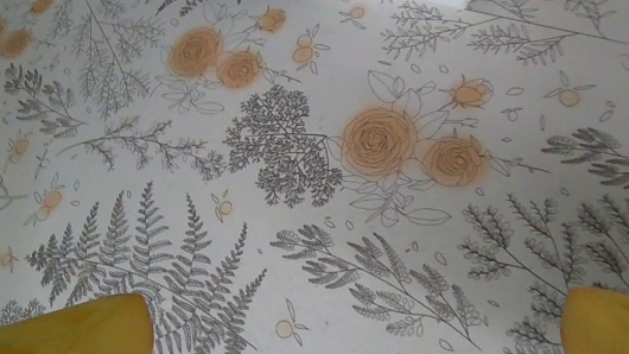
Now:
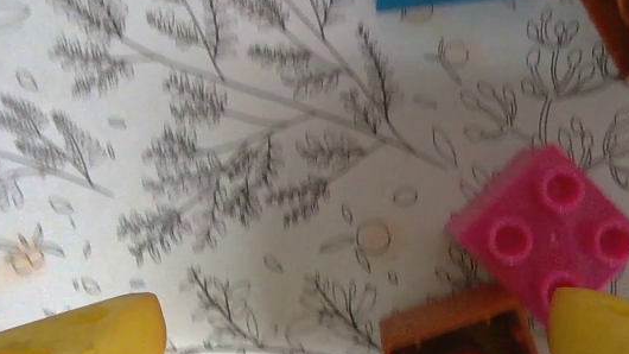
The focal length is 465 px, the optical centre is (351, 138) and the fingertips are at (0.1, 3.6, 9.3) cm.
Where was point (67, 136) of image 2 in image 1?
[458, 300]
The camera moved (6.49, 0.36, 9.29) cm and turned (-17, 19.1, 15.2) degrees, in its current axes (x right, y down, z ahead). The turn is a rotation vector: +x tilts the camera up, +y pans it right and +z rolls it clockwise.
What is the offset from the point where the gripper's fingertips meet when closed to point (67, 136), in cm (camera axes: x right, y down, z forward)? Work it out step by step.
Match in image 1: (458, 300)
Lens distortion: small
Without the rotation = (458, 300) rotated by (17, -19.1, -15.2) degrees = (318, 143)
Disparity in x = 318 - 67 = 251 px
Pixels from centre = 318 - 351 = -33 px
Depth = (focal length * move right - pixels from centre * move ahead) / disparity = (465 * 6.49 - (-33) * 9.29) / 251 = (3017.85 - (-306.57)) / 251 = 3324.42 / 251 = 13.2 cm
Right of the camera = (x - centre x) * depth / focal length = (67 - 351) * 13.2 / 465 = -8.1 cm
Down from the camera = (y - centre y) * depth / focal length = (136 - 138) * 13.2 / 465 = -0.1 cm
From the fingertips = (right, down, depth) - fingertips = (-8.1, -0.1, 13.2) - (0.1, 3.6, 9.3) = (-8.2, -3.7, 3.9) cm
Between the fingers? no
